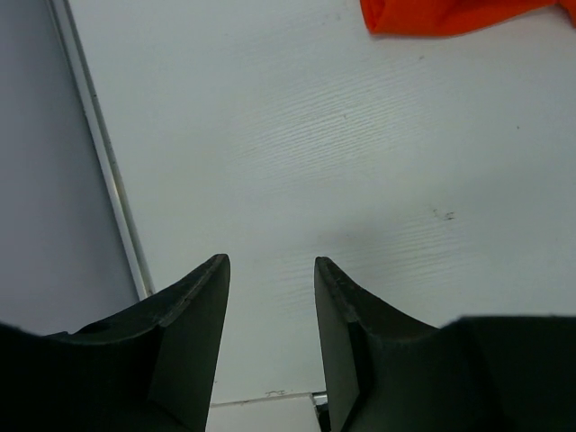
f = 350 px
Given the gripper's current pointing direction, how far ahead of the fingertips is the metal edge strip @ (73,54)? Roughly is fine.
26 cm

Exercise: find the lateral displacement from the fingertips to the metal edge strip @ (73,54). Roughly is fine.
20 cm to the left

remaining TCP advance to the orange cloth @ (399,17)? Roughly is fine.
20 cm

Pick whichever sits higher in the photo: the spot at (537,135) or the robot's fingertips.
the spot at (537,135)

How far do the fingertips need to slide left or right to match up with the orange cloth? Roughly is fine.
9 cm to the right

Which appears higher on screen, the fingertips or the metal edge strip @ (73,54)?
the metal edge strip @ (73,54)

